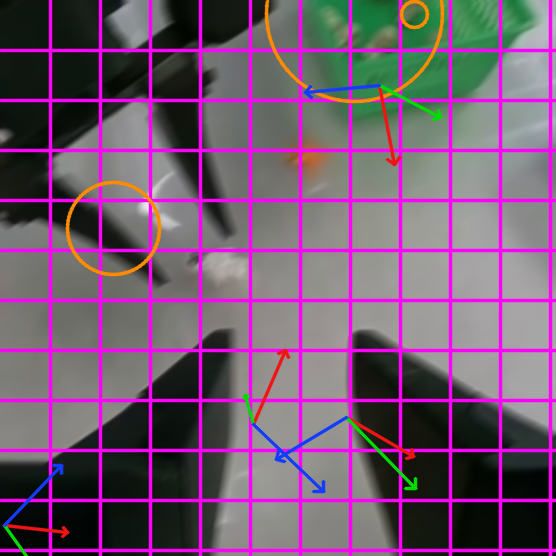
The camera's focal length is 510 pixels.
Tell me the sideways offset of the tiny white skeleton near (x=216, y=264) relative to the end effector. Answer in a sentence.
Lining my fingers up with the tiny white skeleton near (x=216, y=264) takes a sideways move of 3.2 centimetres to the left.

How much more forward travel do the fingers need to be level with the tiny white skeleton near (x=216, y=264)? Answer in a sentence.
The forward offset of the tiny white skeleton near (x=216, y=264) from the gripper's fingertips along the approach axis is 16.5 centimetres.

